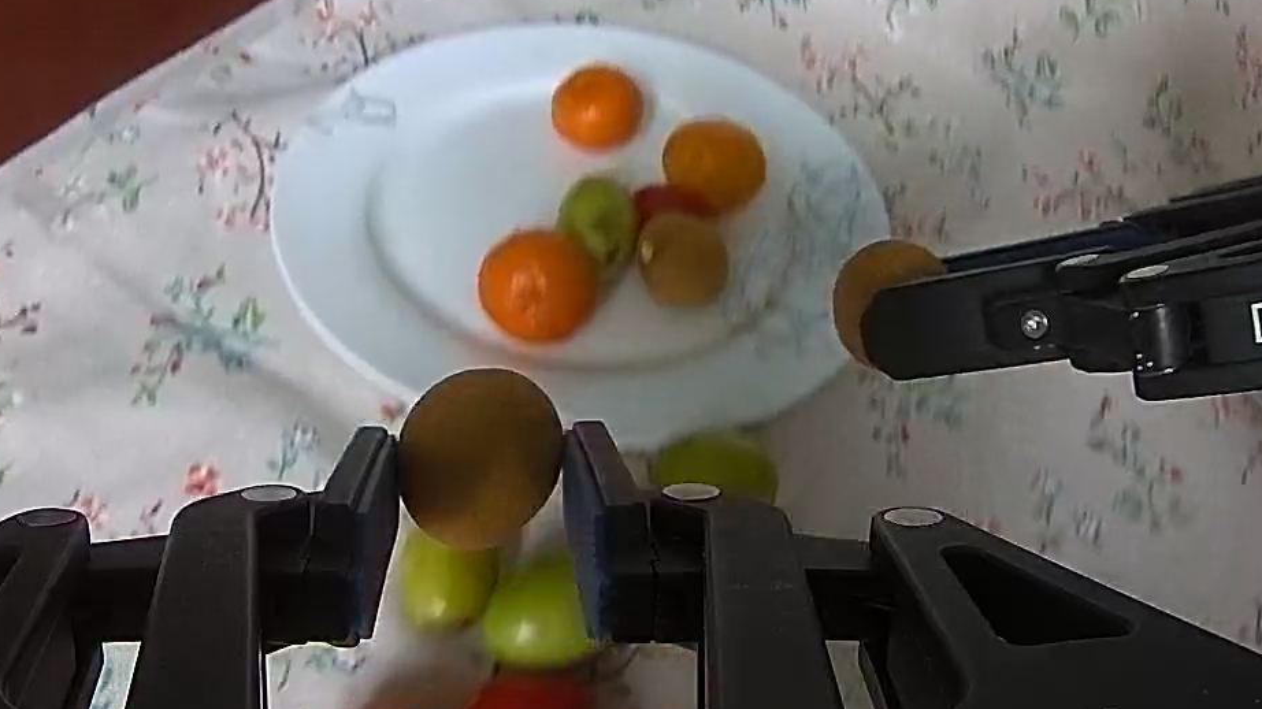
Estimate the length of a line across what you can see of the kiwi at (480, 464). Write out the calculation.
Physical span ≈ 2.7 cm
Endpoints: (480, 368), (480, 549)
Apparent span = 549 − 368 = 181 px
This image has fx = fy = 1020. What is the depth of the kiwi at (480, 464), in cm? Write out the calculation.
Depth = focal length × physical span / apparent span = 1020 × 2.7 / 181 = 15.2 cm
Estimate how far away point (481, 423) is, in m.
0.146
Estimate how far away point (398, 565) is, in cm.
23.4
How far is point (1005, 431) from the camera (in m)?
0.275
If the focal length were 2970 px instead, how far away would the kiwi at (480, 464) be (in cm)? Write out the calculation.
Depth = focal length × physical span / apparent span = 2970 × 2.7 / 181 = 44.3 cm
